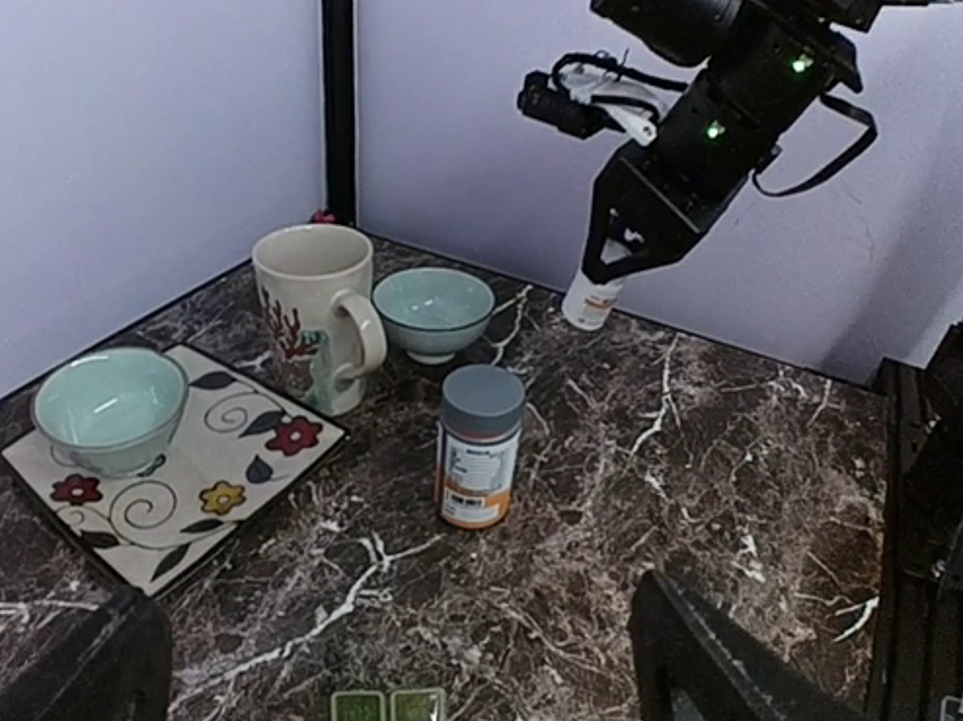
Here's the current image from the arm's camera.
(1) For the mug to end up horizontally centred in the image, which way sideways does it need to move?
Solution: Right.
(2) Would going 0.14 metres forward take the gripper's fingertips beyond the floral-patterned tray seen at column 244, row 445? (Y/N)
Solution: N.
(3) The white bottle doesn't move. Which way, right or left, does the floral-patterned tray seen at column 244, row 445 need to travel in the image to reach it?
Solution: Right.
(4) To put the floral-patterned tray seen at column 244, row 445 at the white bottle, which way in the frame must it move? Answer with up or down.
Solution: Up.
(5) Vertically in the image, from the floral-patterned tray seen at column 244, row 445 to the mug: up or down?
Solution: Up.
